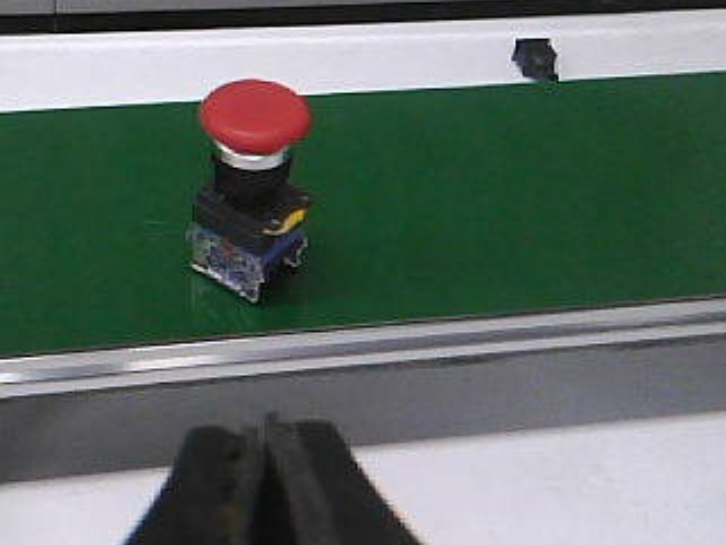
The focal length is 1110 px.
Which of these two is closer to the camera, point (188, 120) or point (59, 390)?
point (59, 390)

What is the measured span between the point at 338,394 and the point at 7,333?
14.9 cm

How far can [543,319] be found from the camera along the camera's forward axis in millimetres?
426

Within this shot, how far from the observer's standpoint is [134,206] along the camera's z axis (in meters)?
0.441

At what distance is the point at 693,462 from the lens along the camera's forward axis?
0.469 meters

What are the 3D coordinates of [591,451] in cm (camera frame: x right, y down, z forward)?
(9.2, 7.3, 46.7)

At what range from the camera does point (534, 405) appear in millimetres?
482

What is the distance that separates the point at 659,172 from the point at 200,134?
20.0 centimetres

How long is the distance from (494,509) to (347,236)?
120 mm

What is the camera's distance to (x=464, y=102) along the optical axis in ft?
1.712

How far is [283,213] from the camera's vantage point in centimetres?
39.0

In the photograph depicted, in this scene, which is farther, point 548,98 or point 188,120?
point 548,98

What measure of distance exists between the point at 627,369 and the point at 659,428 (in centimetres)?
3.3

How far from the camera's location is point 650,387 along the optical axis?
498 millimetres

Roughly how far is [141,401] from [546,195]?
0.190 metres

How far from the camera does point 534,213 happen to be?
466 mm

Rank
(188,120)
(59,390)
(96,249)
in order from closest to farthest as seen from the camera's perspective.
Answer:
(59,390)
(96,249)
(188,120)

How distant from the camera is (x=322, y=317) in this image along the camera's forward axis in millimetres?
408

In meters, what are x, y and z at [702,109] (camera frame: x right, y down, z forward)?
(0.157, -0.076, 0.537)

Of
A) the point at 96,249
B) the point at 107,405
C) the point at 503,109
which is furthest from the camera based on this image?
the point at 503,109

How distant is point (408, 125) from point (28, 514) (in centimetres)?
23.4

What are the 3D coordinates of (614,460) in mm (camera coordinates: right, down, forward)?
(101, 76, 465)
